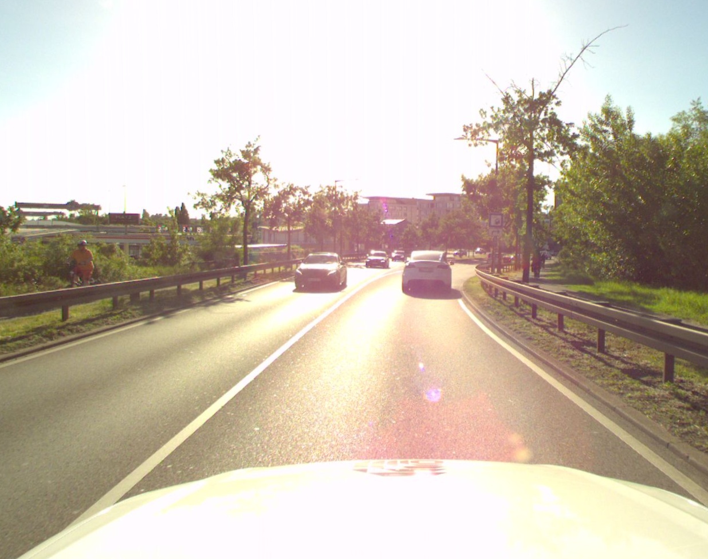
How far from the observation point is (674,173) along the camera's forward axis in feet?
67.9

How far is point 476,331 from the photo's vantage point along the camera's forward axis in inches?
424

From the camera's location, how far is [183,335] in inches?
417

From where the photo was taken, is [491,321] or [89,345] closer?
[89,345]

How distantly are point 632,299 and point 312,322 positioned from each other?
10.3m

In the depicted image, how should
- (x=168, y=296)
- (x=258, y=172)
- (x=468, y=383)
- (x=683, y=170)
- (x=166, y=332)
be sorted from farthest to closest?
1. (x=258, y=172)
2. (x=683, y=170)
3. (x=168, y=296)
4. (x=166, y=332)
5. (x=468, y=383)

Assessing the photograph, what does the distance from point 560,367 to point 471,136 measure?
8.39 m

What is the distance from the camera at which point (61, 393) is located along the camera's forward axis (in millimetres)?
6369

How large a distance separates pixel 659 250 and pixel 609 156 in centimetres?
423

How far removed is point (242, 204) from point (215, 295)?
982cm

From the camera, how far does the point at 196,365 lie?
786cm

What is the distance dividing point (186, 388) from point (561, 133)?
10952 mm

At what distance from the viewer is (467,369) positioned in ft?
23.9

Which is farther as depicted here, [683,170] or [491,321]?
[683,170]

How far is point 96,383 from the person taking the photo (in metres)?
6.72

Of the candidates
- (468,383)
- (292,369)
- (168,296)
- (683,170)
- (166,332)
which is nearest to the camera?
(468,383)

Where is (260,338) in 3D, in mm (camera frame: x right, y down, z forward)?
(-1638, 1030, 10164)

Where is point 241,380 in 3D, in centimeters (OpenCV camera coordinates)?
(-131, 117, 678)

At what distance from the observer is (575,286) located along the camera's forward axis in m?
22.6

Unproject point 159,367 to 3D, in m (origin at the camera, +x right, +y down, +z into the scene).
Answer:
(-2.57, 1.14, 7.72)

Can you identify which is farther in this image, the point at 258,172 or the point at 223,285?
the point at 258,172

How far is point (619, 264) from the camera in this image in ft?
75.4

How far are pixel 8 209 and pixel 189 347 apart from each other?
50.2ft
